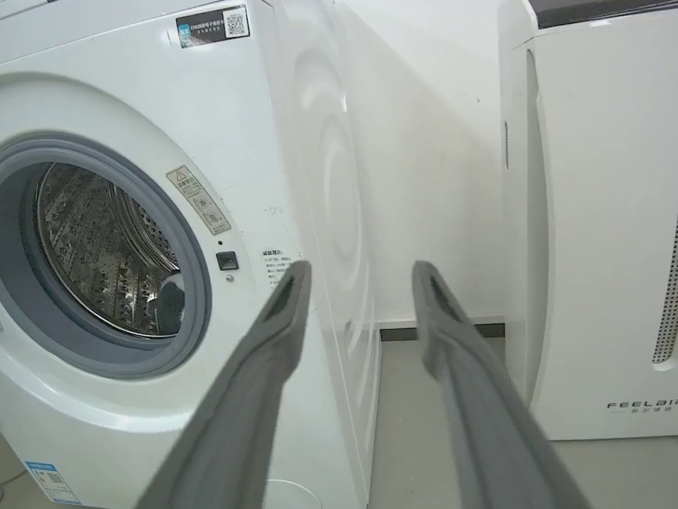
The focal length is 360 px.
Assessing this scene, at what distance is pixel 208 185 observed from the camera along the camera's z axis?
1.264 ft

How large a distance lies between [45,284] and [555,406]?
0.862 metres

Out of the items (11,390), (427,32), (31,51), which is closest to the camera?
(31,51)

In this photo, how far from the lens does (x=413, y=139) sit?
79.1 cm

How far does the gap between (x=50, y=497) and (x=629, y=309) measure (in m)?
1.063

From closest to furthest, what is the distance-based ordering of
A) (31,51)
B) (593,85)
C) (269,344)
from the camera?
(269,344), (31,51), (593,85)

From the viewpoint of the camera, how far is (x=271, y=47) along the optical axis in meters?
0.327

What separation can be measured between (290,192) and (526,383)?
1.810ft

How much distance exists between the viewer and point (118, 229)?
1.987 feet

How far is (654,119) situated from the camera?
1.308ft

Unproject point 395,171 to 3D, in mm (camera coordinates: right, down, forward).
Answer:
(132, -194, 826)

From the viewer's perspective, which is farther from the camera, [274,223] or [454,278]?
[454,278]

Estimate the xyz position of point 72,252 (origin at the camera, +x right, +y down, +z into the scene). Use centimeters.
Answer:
(-43.6, -0.3, 59.2)

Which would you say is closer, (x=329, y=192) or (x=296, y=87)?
(x=296, y=87)

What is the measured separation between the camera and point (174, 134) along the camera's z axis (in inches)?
13.92

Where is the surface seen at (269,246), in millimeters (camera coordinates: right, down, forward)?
(-73, -8, 379)

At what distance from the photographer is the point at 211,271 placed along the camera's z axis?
42.8 cm

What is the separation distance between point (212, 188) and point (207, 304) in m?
0.151

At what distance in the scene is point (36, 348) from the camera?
54.0cm

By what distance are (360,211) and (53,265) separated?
0.567 m

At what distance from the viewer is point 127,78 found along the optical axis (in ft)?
1.122

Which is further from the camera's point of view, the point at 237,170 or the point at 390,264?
the point at 390,264

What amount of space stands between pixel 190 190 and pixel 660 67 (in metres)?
0.552
